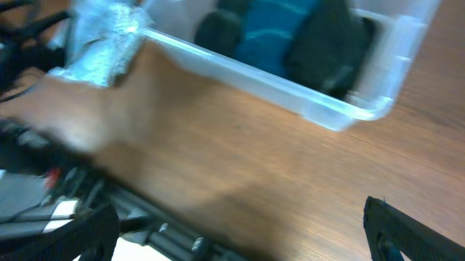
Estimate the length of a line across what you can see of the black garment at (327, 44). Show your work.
Real span ≈ 10.3 cm
Edge pixels: (300, 31), (362, 61)
Span in the image = sqrt((362 - 300)^2 + (61 - 31)^2) = 69 px
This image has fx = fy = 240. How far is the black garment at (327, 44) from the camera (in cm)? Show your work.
Distance from the camera = focal length * real span / span in the image = 240 * 10.3 / 69 = 35.8 cm
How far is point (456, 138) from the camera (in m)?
0.362
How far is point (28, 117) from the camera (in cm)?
54.6
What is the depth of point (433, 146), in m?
0.365
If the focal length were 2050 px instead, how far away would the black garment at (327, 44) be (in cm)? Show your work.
Distance from the camera = focal length * real span / span in the image = 2050 * 10.3 / 69 = 306.0 cm
